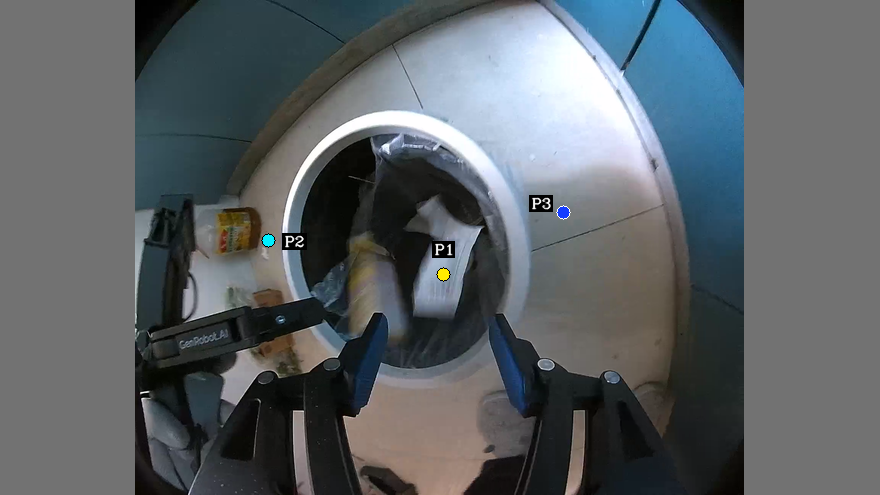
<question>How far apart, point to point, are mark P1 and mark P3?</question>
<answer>238 mm</answer>
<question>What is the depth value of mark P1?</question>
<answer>214 mm</answer>
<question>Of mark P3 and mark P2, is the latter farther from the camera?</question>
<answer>Yes</answer>
